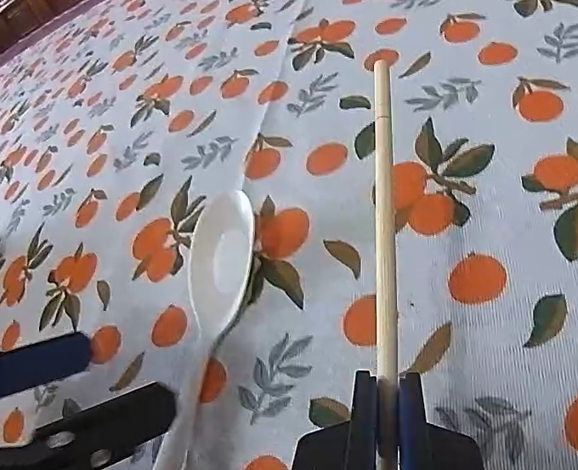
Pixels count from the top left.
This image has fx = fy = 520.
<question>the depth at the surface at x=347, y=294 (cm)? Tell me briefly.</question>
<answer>Depth: 20.1cm.</answer>
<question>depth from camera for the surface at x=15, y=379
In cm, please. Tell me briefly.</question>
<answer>The depth is 19.3cm.</answer>
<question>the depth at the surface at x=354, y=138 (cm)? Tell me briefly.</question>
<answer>Approximately 25.5cm.</answer>
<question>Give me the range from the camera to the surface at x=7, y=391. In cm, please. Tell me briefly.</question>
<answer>That's 18.9cm.</answer>
